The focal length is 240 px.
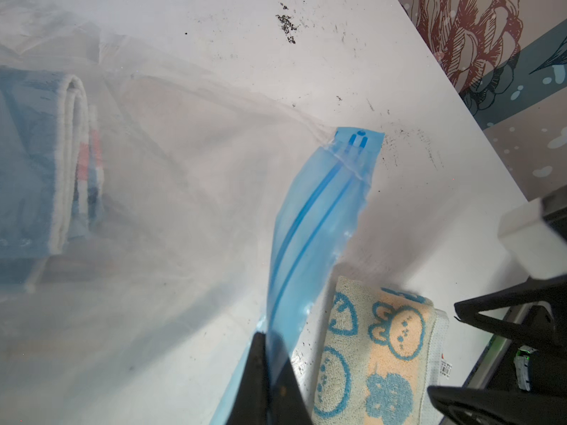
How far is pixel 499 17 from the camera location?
42.7cm

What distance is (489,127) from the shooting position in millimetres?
512

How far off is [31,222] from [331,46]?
1.328 feet

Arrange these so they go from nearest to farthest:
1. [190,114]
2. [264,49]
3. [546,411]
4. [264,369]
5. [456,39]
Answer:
[264,369] < [546,411] < [190,114] < [264,49] < [456,39]

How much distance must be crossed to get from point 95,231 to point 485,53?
662 millimetres

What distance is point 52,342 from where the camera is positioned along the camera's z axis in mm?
165

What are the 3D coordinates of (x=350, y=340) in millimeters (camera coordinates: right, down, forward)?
(61, 112, 231)

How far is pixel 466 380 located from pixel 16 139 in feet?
1.636

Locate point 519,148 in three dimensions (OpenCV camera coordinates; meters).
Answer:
(0.448, -0.115, 0.491)

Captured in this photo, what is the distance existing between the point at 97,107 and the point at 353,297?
303 mm

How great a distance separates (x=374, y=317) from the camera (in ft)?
0.807

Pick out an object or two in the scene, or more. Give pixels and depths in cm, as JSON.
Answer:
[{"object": "vacuum bag", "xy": [166, 166], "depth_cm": 22.7}]

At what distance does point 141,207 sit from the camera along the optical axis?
0.686 feet

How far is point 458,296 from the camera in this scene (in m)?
0.335

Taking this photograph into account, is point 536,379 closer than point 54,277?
No

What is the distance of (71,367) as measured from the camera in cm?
16.6

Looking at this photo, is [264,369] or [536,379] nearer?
[264,369]

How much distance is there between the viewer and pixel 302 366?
234 millimetres
